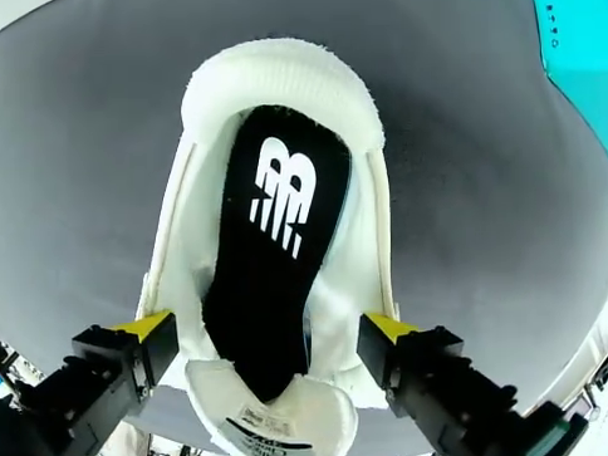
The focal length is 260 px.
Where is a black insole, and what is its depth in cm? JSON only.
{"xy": [288, 177], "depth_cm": 12.4}
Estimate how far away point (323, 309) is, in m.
0.13
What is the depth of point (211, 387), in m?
0.10
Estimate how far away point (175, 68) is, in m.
0.15
